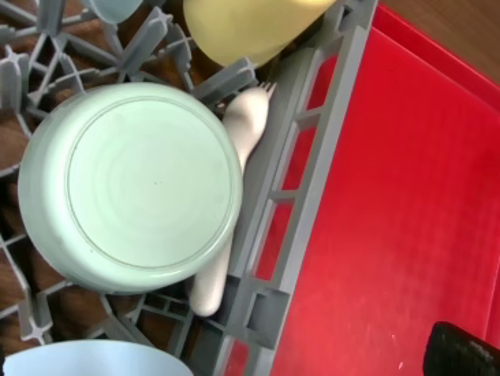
| the white utensil at (245,118) L/R | right |
